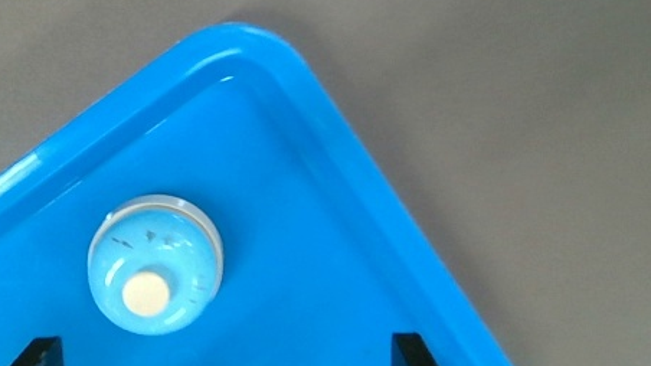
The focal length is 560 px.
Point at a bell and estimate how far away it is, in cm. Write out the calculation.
Location: (157, 264)
Edges: (154, 195), (154, 336)
Span in the image = 336 - 195 = 141 px
Physical span ~ 6.3 cm
Depth = focal length * physical span / span in the image = 560 * 6.3 / 141 = 25.0 cm
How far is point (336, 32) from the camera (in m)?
0.27
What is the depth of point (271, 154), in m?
0.27
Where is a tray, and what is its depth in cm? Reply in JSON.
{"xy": [376, 183], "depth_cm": 24.7}
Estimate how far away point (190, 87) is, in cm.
24.8
